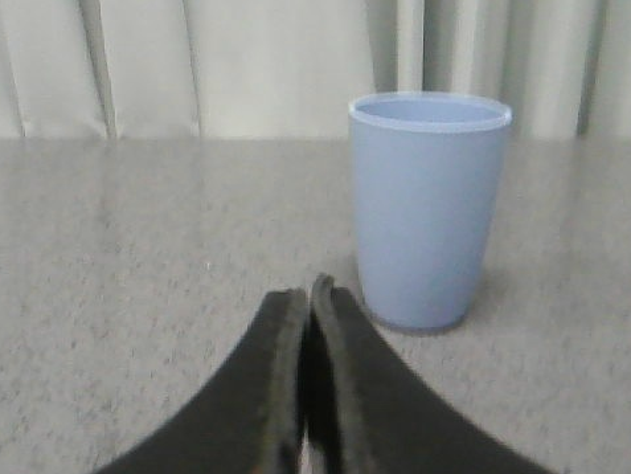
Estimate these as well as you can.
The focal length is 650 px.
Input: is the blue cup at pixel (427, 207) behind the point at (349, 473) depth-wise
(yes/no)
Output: yes
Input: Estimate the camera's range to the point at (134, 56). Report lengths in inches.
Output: About 25.1in.
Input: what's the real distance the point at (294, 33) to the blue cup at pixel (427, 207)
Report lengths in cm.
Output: Estimated: 40.6cm.
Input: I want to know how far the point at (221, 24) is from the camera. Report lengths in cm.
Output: 64.9cm.
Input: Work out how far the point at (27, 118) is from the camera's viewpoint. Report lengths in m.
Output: 0.661m from the camera.
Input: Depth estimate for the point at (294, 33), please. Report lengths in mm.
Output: It's roughly 647mm from the lens.
